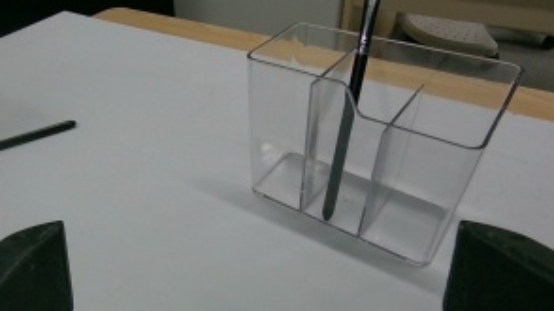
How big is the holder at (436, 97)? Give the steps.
Real span ~ 12.5 cm
Edge pixels: (249, 68), (474, 169)
Span in the image = sqrt((474 - 249)**2 + (169 - 68)**2) = 247 px
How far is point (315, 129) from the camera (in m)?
0.226
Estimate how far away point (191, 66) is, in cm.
45.4
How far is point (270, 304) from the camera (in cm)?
22.8
